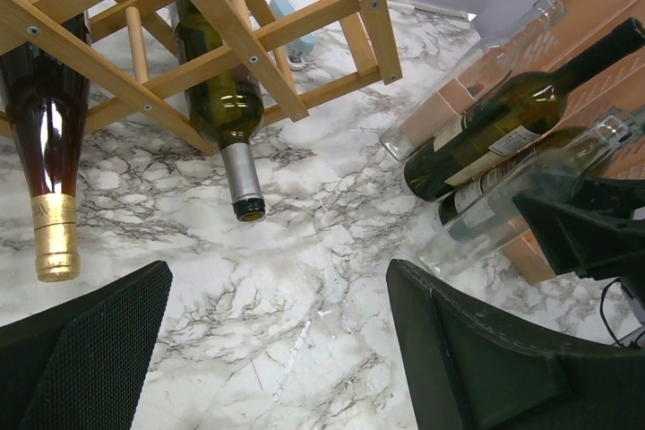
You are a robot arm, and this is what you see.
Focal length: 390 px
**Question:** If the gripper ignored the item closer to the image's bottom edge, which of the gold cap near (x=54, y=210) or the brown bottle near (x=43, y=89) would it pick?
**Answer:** the brown bottle

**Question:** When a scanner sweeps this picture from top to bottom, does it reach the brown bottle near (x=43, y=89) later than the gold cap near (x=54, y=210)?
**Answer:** no

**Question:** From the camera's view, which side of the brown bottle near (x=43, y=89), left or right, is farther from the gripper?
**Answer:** left

